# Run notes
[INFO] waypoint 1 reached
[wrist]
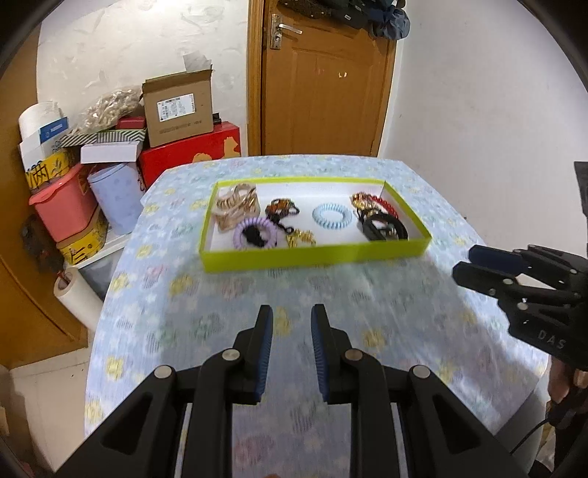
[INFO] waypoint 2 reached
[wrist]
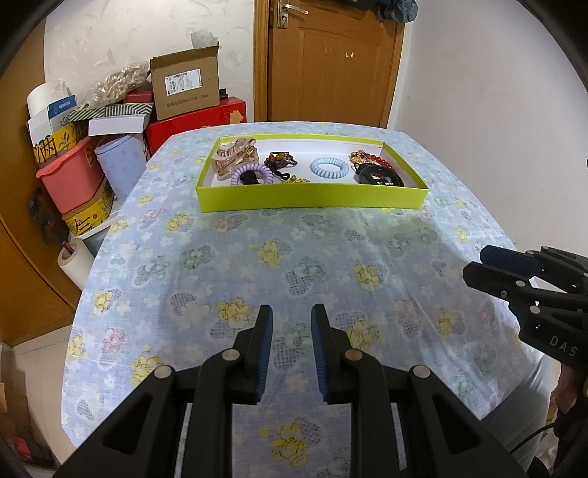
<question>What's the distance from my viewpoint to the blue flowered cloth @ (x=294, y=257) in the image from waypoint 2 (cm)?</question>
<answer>20.0</answer>
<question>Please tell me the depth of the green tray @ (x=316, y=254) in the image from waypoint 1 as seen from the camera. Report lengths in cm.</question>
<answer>23.3</answer>
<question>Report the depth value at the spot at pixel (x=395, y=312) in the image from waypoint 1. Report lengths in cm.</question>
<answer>20.9</answer>
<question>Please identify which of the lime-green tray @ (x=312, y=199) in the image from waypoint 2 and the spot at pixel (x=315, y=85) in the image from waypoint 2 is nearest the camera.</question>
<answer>lime-green tray @ (x=312, y=199) in the image from waypoint 2</answer>
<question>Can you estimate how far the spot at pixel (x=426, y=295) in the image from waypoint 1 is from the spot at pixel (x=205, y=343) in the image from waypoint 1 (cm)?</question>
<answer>23.8</answer>
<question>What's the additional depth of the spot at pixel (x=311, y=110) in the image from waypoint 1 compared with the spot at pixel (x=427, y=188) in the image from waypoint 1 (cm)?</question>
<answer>54.2</answer>
